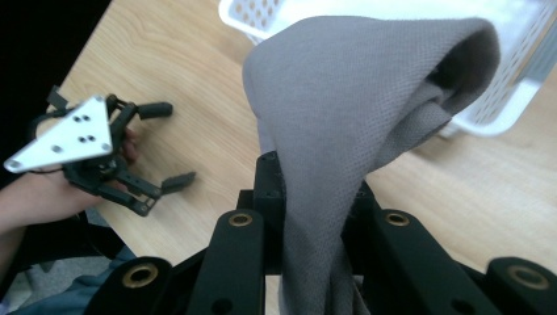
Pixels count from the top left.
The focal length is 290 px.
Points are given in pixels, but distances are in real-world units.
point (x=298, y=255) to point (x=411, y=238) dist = 2.9 cm
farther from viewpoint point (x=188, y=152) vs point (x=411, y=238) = Point (x=188, y=152)
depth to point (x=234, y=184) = 33.4 cm
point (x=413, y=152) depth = 27.5 cm
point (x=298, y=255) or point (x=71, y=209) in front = Point (x=298, y=255)
